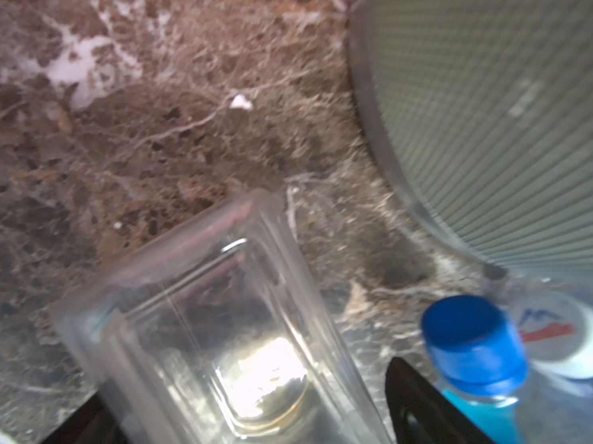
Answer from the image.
After a pan to centre the bottle at (461, 331) that stops halfway, on which side of centre does the bottle at (461, 331) remain, left or right?
Right

If a plan requires the bottle at (461, 331) to be right of the gripper in the camera view, is that requirement met?
Yes

When adding a border on one side to centre the white cap at (572, 344), which side is left without a border, right or left?
Left

Could a small leftward step, from the camera's view, help line the gripper up with the white cap at (572, 344)?
No

